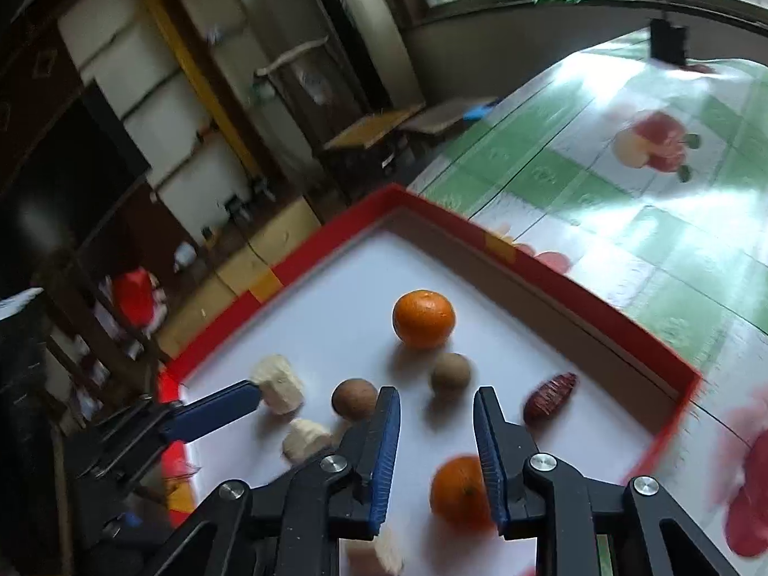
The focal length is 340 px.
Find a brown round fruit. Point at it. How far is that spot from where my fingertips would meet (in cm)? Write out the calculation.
Where the fingertips would meet: pixel (433, 406), depth ≈ 12.9 cm
Brown round fruit: pixel (355, 397), depth ≈ 16.0 cm
Ahead = object depth − fingertip depth = 16.0 − 12.9 = 3.1 cm
Right of the fingertips ≈ -3.8 cm
Down from the fingertips ≈ 0.5 cm
Straight-line distance = √(ahead² + right² + down²) = √(3.1² + (-3.8)² + 0.5²) = 4.9 cm
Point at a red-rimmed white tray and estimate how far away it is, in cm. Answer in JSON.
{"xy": [528, 324], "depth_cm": 18.5}
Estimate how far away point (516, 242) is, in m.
0.236
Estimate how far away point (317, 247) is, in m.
0.266
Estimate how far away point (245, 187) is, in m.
1.654
